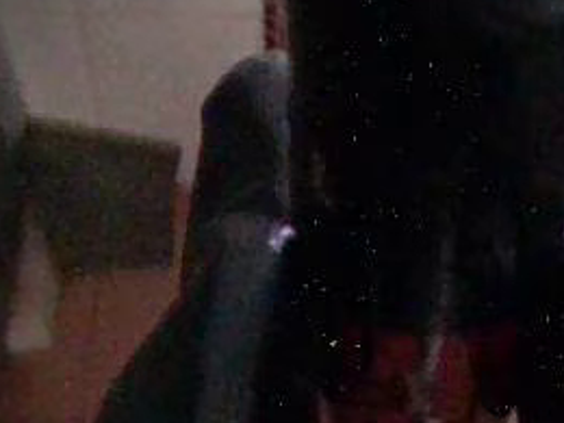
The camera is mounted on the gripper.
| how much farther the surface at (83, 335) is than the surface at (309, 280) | 817 mm |
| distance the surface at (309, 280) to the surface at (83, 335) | 848 mm |
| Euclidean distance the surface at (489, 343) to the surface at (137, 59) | 813 mm |
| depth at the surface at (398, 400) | 83 mm |
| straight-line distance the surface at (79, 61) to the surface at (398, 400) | 823 mm |
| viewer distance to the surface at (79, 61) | 863 mm |
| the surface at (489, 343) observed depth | 78 mm |
